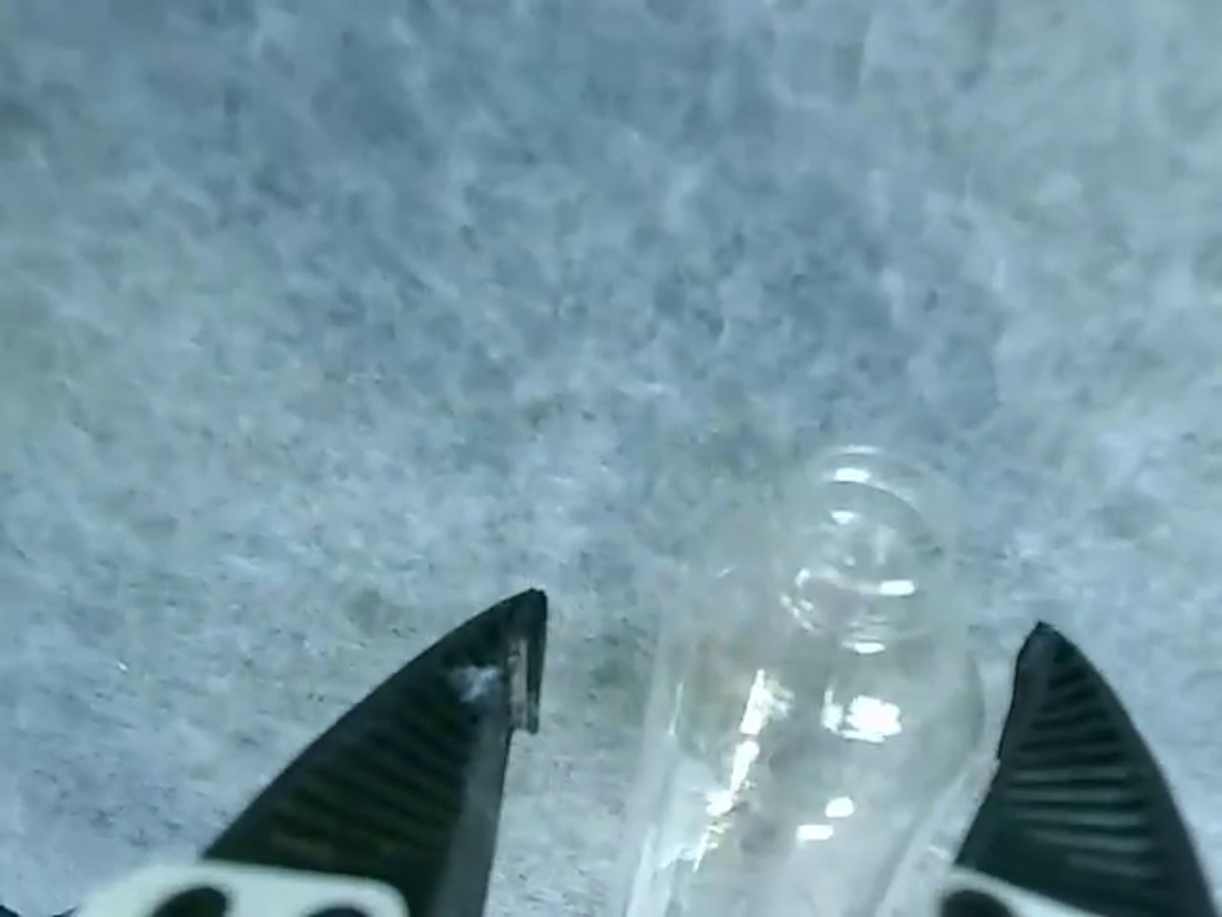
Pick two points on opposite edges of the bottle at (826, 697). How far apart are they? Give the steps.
Real size ≈ 5.2 cm
Endpoints: (656, 666), (981, 725)
Apparent size = √((981 - 656)² + (725 - 666)²) = 330 px
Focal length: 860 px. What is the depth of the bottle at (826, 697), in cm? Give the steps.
Depth = focal length × real size / apparent size = 860 × 5.2 / 330 = 13.6 cm
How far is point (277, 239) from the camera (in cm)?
11.1
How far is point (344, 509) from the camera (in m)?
0.136
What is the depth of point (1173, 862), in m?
0.077
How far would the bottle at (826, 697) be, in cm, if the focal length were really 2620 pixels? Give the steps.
Depth = focal length × real size / apparent size = 2620 × 5.2 / 330 = 41.3 cm
